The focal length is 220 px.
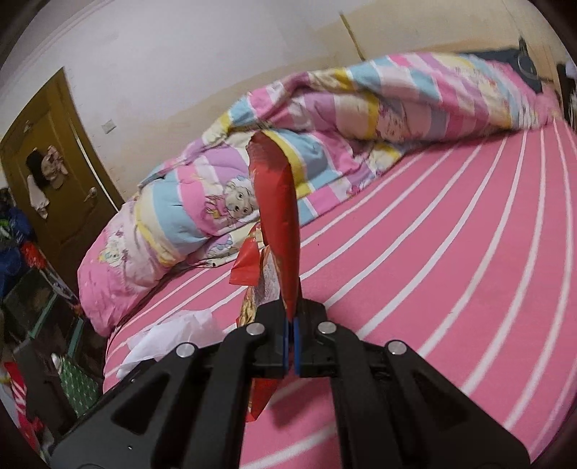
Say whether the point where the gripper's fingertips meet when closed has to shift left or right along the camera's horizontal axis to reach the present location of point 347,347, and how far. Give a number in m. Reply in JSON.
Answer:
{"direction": "right", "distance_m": 0.019}

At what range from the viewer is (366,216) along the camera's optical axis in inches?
14.64

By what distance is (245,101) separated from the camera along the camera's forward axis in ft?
1.614

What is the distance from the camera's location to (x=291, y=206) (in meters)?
0.075

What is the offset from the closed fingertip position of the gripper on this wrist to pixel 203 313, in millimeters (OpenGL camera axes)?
(-91, -48, -80)

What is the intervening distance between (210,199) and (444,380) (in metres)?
0.454

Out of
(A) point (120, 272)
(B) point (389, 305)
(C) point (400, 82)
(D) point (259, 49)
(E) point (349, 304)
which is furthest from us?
(D) point (259, 49)

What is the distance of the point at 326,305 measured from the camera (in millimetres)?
265

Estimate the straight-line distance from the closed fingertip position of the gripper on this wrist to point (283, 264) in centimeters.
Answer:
5.3

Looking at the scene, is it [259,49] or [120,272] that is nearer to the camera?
[120,272]

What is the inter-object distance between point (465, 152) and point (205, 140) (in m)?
0.679

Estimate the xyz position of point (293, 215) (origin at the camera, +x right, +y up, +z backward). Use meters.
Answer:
(0.002, 0.006, -0.077)

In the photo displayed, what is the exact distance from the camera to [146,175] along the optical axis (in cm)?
124.8

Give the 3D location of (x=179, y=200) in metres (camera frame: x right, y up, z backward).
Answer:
(-0.236, 0.070, -0.437)

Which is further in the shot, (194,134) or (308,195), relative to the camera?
(194,134)

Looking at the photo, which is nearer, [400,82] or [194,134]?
[400,82]

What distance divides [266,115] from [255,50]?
1392 mm

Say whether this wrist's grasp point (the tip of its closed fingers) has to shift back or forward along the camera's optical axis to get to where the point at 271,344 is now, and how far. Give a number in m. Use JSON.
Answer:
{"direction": "back", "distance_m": 0.052}

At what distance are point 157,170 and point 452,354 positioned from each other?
754 mm

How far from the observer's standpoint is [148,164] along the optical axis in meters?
1.231

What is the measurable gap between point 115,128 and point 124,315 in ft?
4.373

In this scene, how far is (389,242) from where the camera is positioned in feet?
0.985

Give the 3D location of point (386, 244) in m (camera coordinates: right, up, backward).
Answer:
(0.140, -0.017, -0.300)

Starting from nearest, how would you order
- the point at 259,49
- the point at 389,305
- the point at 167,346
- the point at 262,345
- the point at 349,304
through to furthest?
the point at 262,345 → the point at 167,346 → the point at 389,305 → the point at 349,304 → the point at 259,49

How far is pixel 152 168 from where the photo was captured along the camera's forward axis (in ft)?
4.118

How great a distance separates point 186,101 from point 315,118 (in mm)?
1255

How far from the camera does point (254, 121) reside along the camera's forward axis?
1.574 feet
